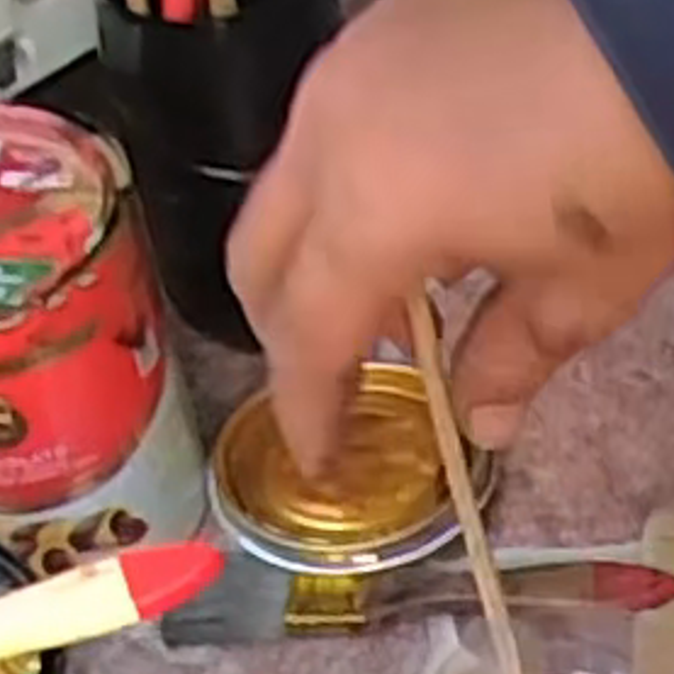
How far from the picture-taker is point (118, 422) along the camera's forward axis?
492 millimetres

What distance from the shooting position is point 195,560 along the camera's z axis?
36.4 cm

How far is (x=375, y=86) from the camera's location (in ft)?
0.94

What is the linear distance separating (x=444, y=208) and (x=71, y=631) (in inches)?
5.93

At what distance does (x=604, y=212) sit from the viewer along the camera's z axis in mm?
270

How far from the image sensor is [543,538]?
53.5cm

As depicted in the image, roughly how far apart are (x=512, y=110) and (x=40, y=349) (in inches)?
8.92

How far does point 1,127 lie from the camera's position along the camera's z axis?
504mm

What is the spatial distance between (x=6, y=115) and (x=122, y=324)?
0.274 ft

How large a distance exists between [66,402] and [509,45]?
247 millimetres

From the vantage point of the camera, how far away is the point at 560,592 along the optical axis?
0.50 meters

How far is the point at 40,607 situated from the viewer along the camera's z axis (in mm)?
361

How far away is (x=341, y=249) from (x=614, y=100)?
5.5 cm

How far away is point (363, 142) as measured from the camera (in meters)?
0.28

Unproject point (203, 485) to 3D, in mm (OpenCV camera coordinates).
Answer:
(-48, 54, 555)

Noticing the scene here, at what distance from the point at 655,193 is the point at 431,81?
0.146 ft

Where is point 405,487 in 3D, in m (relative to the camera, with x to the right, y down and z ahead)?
(0.024, 0.053, 0.535)

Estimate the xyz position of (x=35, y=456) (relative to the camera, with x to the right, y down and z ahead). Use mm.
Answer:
(-94, 38, 487)
